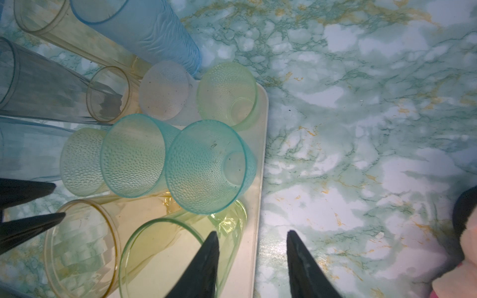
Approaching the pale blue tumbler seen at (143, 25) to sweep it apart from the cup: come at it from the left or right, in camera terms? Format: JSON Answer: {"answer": "right"}
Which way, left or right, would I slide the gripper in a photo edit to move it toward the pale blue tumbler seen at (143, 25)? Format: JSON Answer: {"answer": "left"}
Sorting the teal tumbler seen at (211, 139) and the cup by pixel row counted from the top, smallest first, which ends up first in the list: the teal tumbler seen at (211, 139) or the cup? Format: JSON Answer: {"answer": "the cup"}
